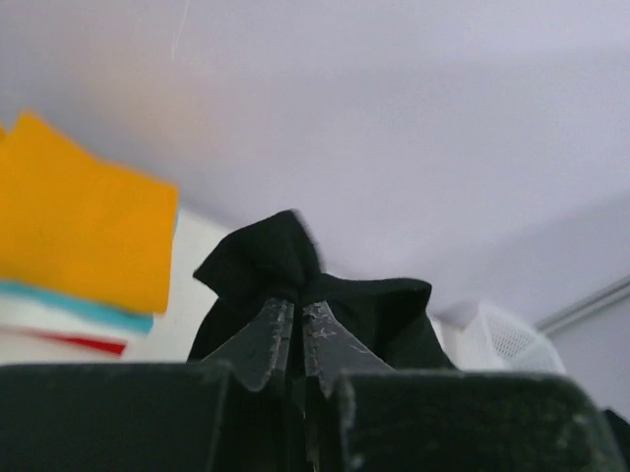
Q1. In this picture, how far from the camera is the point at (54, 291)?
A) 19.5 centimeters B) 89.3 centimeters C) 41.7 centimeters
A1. C)

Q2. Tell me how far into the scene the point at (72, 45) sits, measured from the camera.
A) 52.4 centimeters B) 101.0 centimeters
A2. A)

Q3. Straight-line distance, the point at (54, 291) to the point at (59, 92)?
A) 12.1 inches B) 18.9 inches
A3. A)

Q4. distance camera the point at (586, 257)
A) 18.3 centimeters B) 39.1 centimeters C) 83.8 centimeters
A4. C)

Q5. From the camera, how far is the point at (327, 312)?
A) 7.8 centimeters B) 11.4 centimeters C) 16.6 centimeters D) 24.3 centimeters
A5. B)

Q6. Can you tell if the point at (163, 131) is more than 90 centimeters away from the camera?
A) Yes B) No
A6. B)

